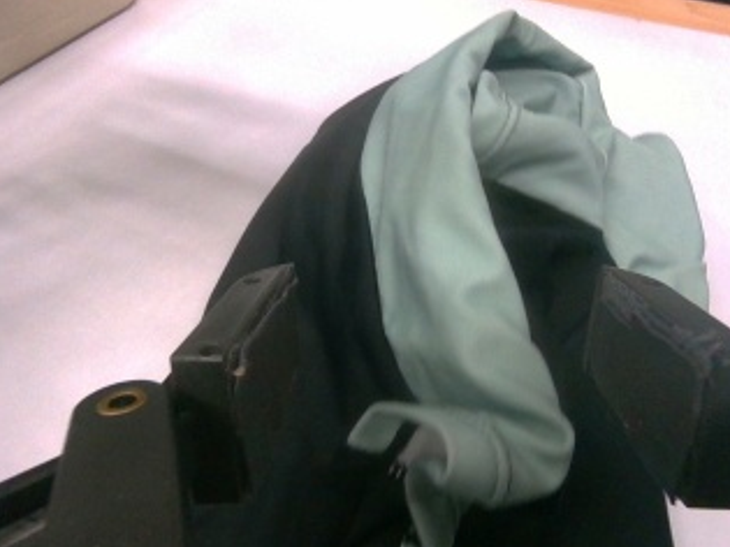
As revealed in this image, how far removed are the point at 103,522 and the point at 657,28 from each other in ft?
1.477

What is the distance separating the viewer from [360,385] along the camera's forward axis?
0.171m

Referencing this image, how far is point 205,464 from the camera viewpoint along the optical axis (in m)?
0.073

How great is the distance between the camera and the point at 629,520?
13.6 cm

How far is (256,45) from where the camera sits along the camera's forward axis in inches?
14.99

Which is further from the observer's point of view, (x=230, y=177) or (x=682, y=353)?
(x=230, y=177)

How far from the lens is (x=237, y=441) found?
0.072m

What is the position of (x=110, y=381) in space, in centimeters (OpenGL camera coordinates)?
(-11.0, -4.7, -22.3)

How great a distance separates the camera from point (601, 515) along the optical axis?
13.8cm

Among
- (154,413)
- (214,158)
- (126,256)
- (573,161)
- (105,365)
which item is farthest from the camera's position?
(214,158)

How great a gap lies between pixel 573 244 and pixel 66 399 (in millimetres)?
218

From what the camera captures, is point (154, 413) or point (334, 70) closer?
point (154, 413)

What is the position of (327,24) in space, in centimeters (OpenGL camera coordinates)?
(-2.8, 19.3, -39.3)

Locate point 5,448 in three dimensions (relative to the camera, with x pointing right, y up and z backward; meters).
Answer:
(-0.144, -0.071, -0.209)

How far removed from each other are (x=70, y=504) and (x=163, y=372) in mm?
182

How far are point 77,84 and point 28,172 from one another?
90 millimetres

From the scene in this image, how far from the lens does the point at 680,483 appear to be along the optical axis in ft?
0.224

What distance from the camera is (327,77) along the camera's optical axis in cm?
34.9

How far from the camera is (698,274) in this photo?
0.183 m

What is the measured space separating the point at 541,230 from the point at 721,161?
0.570 feet

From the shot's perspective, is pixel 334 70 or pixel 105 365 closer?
pixel 105 365

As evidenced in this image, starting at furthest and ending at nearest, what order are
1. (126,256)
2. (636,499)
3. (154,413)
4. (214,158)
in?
(214,158), (126,256), (636,499), (154,413)

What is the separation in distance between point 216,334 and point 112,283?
206 millimetres
